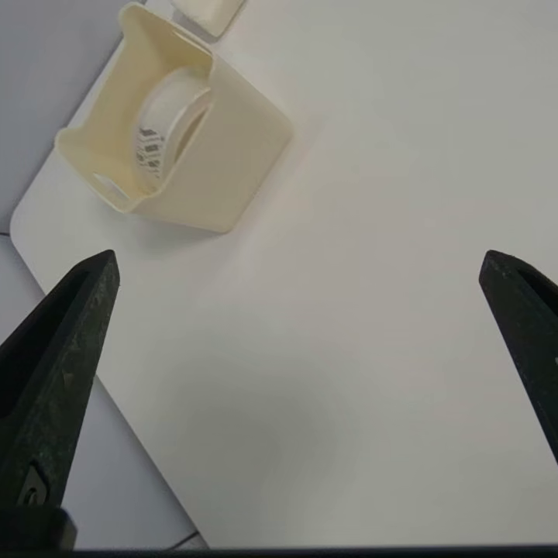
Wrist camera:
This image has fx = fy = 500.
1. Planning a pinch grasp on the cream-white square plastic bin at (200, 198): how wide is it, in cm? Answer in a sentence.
The width across the cream-white square plastic bin at (200, 198) works out to 13.9 cm.
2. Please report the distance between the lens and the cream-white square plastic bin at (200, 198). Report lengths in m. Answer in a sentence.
The distance from the camera to the cream-white square plastic bin at (200, 198) is 0.375 m.
